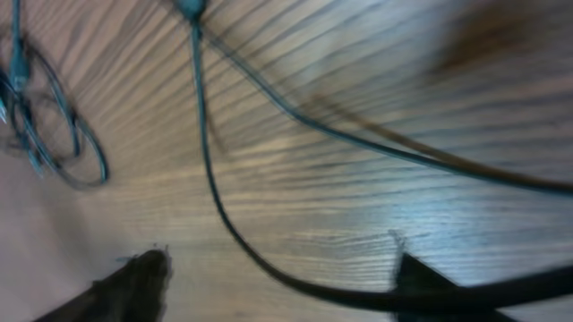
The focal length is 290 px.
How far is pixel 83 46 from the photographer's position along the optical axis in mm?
206

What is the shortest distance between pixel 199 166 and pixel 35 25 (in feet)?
0.54

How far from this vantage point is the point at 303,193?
182 mm

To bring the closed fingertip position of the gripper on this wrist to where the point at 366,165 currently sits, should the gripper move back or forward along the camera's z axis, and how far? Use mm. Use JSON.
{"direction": "forward", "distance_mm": 60}

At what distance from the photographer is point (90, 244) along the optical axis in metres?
0.37

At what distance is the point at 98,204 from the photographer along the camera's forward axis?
1.022 feet

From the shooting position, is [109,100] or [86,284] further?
[86,284]

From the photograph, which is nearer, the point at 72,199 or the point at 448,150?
the point at 448,150

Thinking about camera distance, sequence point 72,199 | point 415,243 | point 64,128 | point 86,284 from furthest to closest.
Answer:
1. point 86,284
2. point 72,199
3. point 64,128
4. point 415,243

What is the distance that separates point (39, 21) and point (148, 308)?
0.24 meters

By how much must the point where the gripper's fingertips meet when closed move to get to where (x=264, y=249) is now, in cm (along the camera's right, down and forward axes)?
(-1.5, 3.4, 13.0)

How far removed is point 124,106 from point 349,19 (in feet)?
0.57

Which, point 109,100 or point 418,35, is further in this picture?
point 109,100

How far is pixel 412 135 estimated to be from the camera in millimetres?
137

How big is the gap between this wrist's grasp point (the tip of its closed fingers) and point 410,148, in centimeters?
8.6

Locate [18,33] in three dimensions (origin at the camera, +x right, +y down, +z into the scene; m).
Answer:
(-0.212, -0.101, 0.230)

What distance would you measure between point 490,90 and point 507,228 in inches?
2.72

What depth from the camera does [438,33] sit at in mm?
115

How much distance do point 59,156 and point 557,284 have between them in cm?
40.4

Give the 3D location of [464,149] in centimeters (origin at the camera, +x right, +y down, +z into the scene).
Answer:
(8.1, -0.4, 13.0)

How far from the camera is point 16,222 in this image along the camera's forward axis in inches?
18.39

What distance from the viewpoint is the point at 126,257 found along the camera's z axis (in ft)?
1.13

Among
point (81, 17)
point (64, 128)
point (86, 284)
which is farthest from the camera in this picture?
point (86, 284)

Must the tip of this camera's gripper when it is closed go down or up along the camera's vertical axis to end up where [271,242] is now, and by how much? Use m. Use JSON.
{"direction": "down", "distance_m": 0.028}

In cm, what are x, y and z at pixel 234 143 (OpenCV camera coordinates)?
(-3.2, -1.0, 18.7)

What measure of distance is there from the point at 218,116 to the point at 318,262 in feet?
0.40

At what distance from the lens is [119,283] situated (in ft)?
0.22
